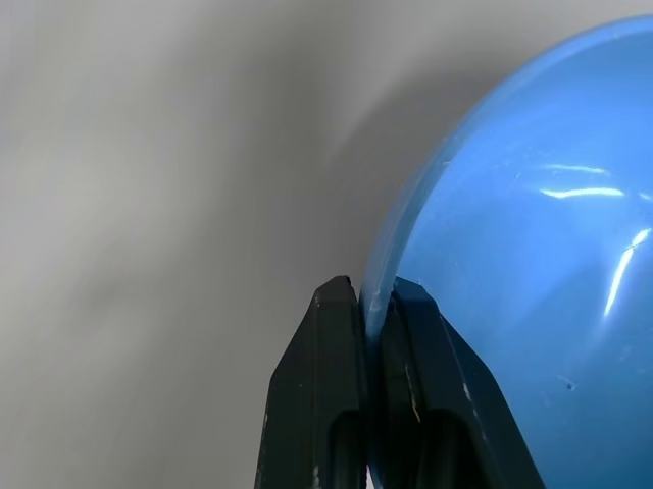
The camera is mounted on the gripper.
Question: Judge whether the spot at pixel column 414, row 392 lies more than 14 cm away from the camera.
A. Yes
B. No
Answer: B. No

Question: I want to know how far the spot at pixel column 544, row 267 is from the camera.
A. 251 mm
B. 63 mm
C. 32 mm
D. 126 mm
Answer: D. 126 mm

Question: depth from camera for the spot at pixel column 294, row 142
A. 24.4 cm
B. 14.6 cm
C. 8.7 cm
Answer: B. 14.6 cm

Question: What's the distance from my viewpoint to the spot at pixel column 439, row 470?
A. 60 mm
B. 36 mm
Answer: A. 60 mm

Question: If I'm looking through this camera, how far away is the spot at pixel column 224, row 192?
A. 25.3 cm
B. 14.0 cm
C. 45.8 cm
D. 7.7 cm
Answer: B. 14.0 cm

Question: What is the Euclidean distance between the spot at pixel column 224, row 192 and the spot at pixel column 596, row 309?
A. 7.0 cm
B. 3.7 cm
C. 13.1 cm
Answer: C. 13.1 cm

